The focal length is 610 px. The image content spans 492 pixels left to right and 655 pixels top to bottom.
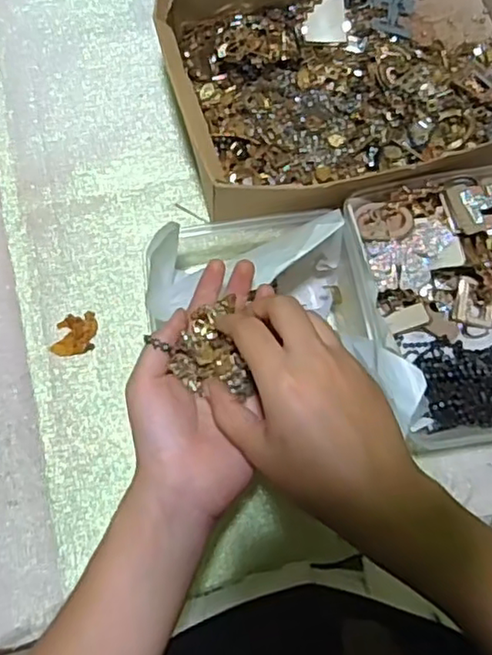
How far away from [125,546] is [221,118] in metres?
0.355

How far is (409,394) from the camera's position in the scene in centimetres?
41.7

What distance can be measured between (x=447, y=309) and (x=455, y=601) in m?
0.257

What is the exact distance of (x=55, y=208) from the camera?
0.532m

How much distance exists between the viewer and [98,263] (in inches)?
20.71

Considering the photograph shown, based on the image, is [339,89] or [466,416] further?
[339,89]

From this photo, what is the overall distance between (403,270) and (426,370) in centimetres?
8.4

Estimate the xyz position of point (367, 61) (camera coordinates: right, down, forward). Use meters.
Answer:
(0.113, -0.246, 0.538)

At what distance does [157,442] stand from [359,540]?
112 millimetres

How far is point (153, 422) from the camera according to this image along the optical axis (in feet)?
1.154

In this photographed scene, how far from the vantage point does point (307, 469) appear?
0.316 metres

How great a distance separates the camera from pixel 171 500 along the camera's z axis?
1.139 feet

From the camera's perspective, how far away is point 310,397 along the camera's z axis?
12.40 inches

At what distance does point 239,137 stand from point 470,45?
24.2 cm

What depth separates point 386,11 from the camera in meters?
0.559

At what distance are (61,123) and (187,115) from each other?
0.540ft

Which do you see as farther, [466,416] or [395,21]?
[395,21]

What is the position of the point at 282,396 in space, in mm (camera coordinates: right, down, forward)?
(17, 31, 317)

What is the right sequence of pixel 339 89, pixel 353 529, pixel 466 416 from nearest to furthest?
pixel 353 529 < pixel 466 416 < pixel 339 89

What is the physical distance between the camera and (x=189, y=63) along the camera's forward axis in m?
0.538

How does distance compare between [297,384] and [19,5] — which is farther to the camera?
[19,5]

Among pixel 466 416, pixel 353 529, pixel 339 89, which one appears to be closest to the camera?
pixel 353 529

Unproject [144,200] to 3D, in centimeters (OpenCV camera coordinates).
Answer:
(-9.2, -11.5, 53.7)
